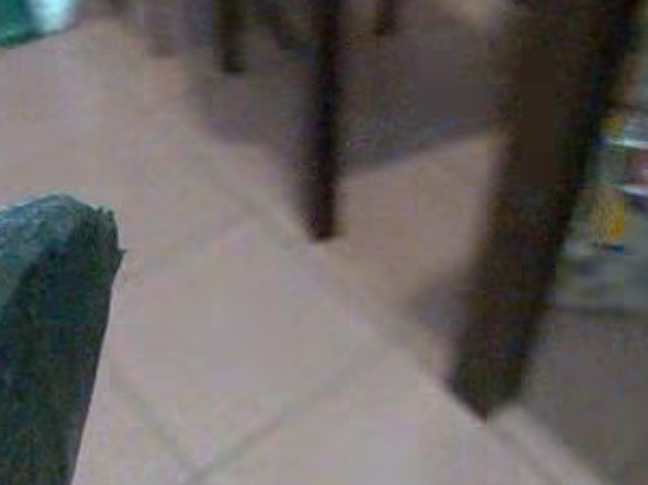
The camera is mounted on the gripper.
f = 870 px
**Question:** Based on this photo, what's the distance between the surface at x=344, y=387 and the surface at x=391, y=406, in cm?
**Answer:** That's roughly 5.4 cm.

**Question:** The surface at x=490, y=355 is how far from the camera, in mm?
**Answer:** 828 mm.

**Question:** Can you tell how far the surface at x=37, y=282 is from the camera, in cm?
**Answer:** Looks like 7.9 cm.

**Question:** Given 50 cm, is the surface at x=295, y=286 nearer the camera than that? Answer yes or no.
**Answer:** no

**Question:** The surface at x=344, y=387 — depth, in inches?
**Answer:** Depth: 36.3 in.

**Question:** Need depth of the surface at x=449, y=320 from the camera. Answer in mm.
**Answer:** About 978 mm from the camera.

